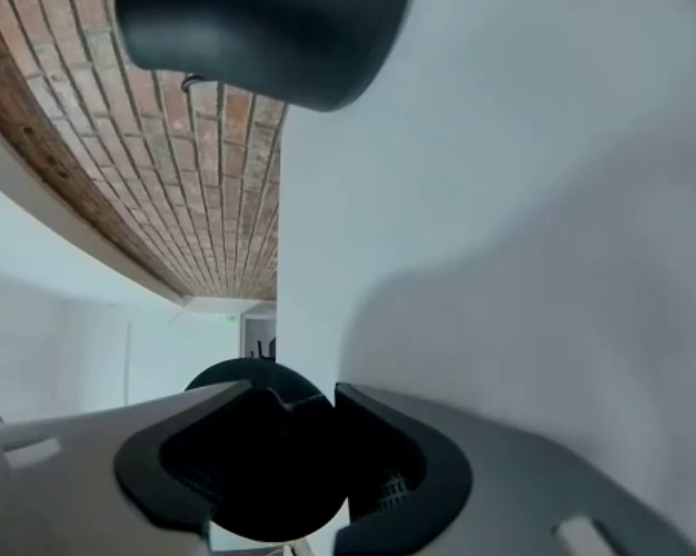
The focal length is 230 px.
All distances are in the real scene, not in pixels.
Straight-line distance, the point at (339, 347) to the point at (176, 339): 2845mm.
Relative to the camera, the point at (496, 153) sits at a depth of 61mm.
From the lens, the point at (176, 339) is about 2137mm away.
